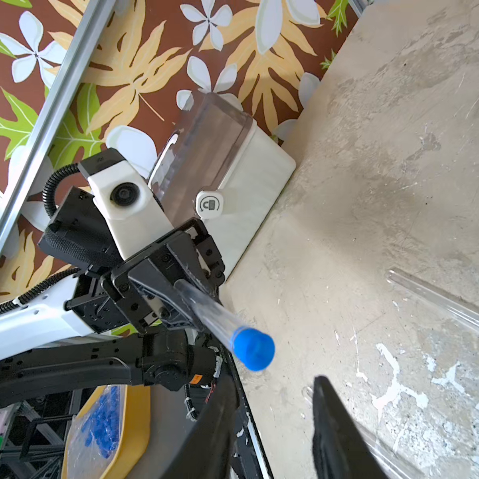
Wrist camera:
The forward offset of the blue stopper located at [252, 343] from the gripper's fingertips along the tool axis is 2.7cm.
